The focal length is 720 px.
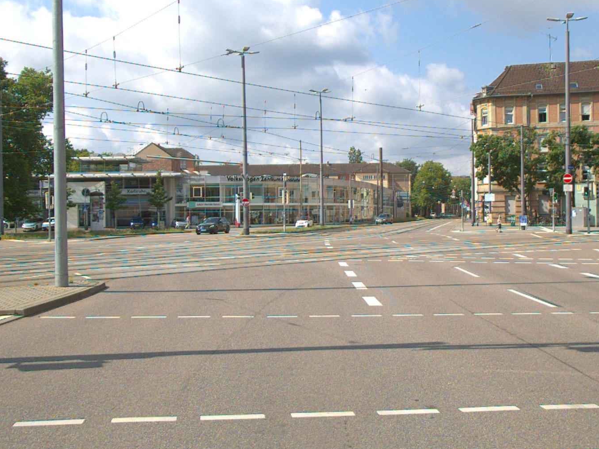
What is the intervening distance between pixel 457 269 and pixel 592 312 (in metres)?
8.96

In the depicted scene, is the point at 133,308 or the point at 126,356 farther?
the point at 133,308

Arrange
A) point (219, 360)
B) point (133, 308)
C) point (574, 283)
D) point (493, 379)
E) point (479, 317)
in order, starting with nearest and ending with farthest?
point (493, 379) → point (219, 360) → point (479, 317) → point (133, 308) → point (574, 283)

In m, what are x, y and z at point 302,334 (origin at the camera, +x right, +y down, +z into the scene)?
(0.05, 1.42, 9.74)

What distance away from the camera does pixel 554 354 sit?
8366 mm

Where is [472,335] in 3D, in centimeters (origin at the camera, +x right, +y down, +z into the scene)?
(234, 144, 970)

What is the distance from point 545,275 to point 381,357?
1265cm

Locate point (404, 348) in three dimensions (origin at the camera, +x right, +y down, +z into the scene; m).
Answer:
(1.27, 1.44, 8.71)

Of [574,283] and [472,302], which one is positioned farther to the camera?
[574,283]

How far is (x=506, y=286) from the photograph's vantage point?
16.7 meters

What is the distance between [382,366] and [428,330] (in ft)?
8.36

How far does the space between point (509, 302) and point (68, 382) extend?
29.8ft

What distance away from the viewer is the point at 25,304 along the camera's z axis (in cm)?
1180

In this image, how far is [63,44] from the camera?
47.8ft

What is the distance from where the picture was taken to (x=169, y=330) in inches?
397

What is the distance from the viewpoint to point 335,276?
18.8 meters

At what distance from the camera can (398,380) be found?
700 cm

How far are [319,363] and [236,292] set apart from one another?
7.78 meters

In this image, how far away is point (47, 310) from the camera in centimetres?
1190

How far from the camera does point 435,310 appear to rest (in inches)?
488

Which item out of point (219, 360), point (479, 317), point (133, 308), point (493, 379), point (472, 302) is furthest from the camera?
point (472, 302)

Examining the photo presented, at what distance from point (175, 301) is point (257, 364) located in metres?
6.20

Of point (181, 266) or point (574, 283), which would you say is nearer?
point (574, 283)
